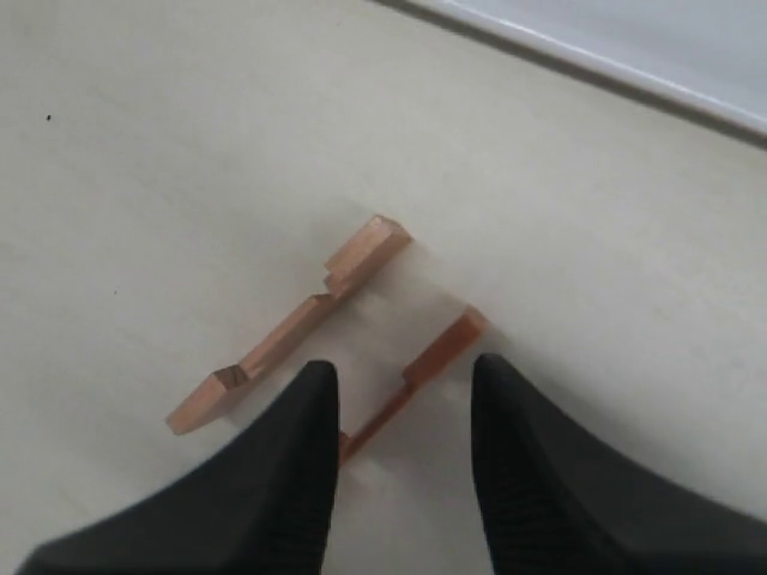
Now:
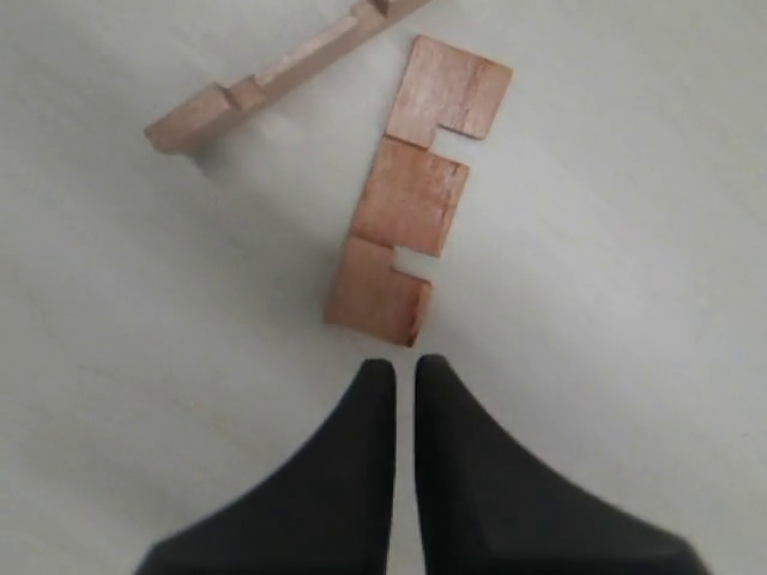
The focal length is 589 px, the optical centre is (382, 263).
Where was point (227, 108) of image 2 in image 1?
[225, 391]
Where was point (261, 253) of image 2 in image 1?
hidden
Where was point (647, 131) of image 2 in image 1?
[642, 324]
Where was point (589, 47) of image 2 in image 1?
[557, 257]
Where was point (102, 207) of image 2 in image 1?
[164, 467]
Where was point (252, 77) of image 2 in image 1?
[251, 351]
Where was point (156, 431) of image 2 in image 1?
out of view
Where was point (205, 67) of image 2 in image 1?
[228, 339]
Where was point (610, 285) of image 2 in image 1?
hidden
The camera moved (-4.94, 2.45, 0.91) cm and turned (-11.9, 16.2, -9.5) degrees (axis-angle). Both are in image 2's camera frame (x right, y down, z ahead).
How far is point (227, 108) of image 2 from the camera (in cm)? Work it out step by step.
In image 1: (225, 391)
Lens distortion: small
Corrected for the turn = (225, 391) rotated by (11.9, -16.2, 9.5) degrees = (20, 229)
Shift in x = 20 − 227 = -207 px
Pixels from centre = 20 − 382 = -362 px
Depth = (focal length × move right − pixels from centre × move ahead) / shift = (589 × (-4.94) − (-362) × 0.91) / (-207) = (-2909.66 − (-329.42)) / (-207) = -2580.24 / (-207) = 12.5 cm
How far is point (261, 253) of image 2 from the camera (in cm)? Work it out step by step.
In image 1: hidden, so can't triangulate
Depth ≈ 15.6 cm
